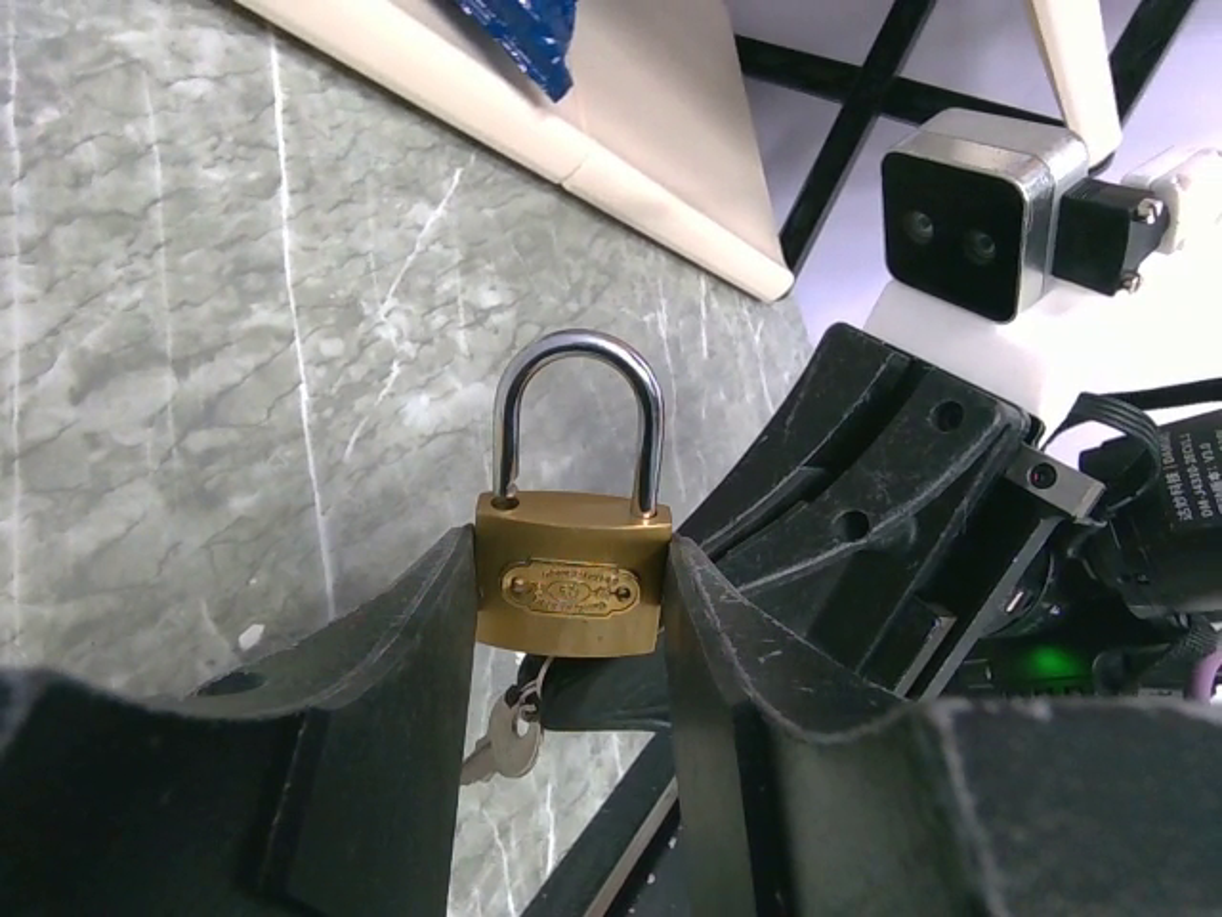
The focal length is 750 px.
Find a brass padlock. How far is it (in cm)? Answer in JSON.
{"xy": [569, 564], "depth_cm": 14.0}
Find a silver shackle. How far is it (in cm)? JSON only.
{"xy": [558, 344], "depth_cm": 12.7}
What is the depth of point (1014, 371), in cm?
18.5
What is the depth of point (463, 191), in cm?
32.3
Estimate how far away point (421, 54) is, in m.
0.280
